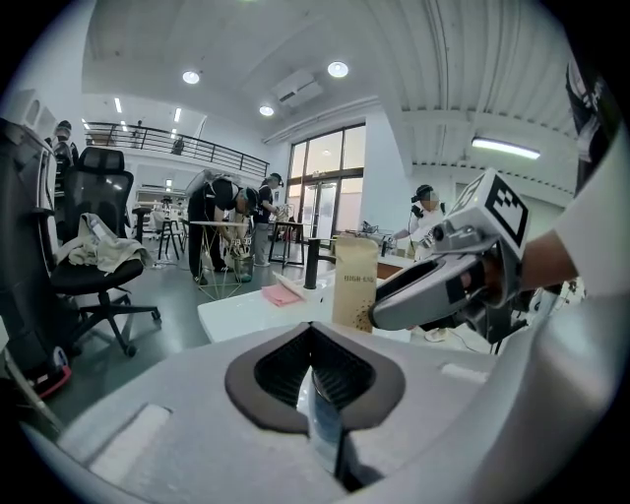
> Depth of point (360, 147) from the viewer (feet)?
Point (360, 147) sits about 13.4ft away.
> hey which is further back, the paper bag at (353, 280) or point (296, 319)
Looks like point (296, 319).
> how far is it point (260, 310) to the paper bag at (353, 280)
In feet, please.
roughly 0.9ft
> Which object has the greater depth, point (321, 204) or point (371, 160)?
Point (321, 204) is more distant.
> Say the depth of point (260, 310). In feet, please.
It's roughly 1.1ft from the lens.
